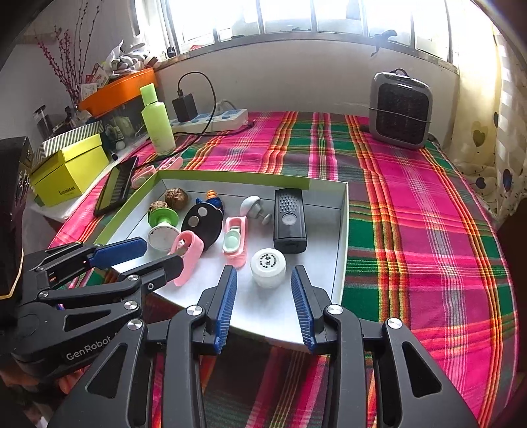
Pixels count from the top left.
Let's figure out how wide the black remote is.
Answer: 2.6 centimeters.
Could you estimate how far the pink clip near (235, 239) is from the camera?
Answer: 16.6 centimeters.
